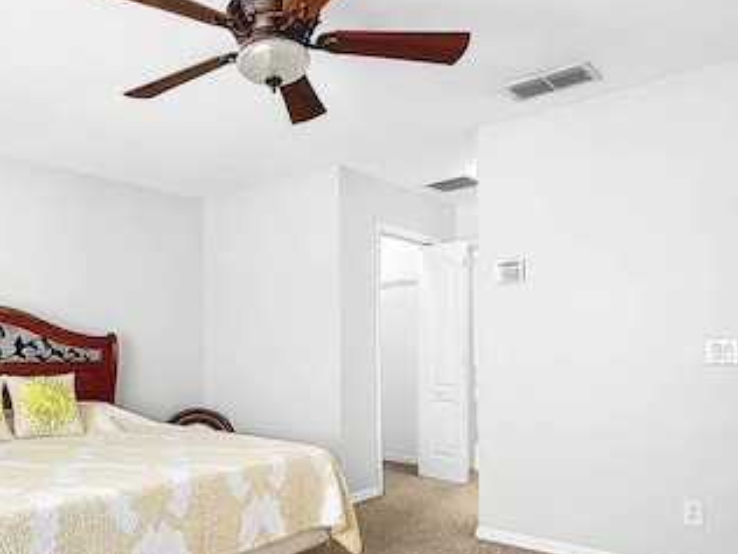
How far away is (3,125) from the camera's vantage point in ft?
11.8

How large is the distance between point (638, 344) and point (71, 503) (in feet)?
9.27

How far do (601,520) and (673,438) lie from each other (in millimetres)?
567

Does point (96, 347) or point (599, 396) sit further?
point (96, 347)

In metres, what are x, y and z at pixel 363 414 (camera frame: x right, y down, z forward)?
(-0.07, 1.03, 4.79)

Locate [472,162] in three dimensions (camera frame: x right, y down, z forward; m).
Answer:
(0.68, -0.77, 4.92)

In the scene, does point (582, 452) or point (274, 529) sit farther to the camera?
point (582, 452)

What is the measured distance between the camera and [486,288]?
4.05 m

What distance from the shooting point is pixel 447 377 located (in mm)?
5851

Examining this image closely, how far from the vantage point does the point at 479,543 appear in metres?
3.84

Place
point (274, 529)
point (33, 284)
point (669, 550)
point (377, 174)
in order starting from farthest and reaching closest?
point (377, 174) > point (33, 284) > point (669, 550) > point (274, 529)

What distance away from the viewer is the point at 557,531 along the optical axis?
371 centimetres

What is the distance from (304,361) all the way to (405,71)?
7.34 ft

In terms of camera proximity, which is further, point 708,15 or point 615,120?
point 615,120

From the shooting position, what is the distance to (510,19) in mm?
2926

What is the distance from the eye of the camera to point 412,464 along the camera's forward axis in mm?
6334

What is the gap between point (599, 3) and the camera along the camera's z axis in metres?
2.86

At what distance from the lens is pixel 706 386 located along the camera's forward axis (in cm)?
340

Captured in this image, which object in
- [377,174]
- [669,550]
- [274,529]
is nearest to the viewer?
[274,529]

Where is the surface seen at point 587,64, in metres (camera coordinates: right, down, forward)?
(0.97, -0.96, 3.40)

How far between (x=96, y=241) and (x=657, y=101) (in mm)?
3571

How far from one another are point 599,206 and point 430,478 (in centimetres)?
295

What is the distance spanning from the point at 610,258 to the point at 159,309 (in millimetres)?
3200
